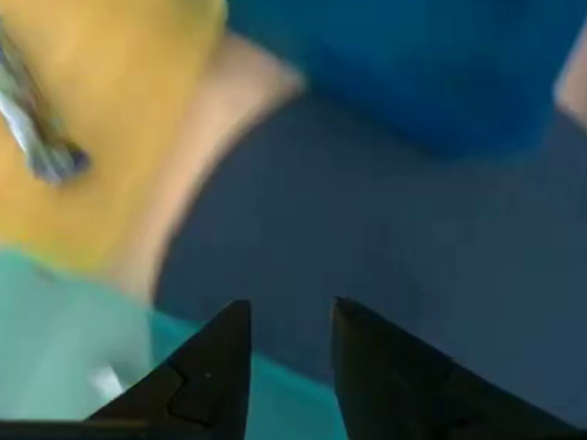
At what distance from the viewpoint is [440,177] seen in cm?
37.6

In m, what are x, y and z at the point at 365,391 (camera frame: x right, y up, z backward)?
(0.011, -0.028, -0.082)

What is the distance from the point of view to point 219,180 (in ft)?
1.111

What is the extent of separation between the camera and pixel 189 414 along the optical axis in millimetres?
58

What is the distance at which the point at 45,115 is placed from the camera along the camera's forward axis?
29.7 cm

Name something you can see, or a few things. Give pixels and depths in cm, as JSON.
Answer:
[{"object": "blue-white granola bar", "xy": [13, 92], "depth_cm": 28.8}]

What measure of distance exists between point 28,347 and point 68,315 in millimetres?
33

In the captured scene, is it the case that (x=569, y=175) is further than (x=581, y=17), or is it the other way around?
(x=569, y=175)

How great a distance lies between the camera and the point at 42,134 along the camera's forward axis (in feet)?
0.956

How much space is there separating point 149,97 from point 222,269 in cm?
12.8

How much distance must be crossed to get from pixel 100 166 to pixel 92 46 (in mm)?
83

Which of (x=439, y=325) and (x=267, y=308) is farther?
(x=439, y=325)

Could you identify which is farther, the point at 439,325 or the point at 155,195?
the point at 439,325

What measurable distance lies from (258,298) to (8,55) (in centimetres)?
22.3

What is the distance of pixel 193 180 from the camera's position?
1.103 ft

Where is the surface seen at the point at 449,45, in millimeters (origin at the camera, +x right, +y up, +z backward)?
(113, 128, -385)

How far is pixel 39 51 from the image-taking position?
318 millimetres

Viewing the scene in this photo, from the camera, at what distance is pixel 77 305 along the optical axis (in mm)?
310
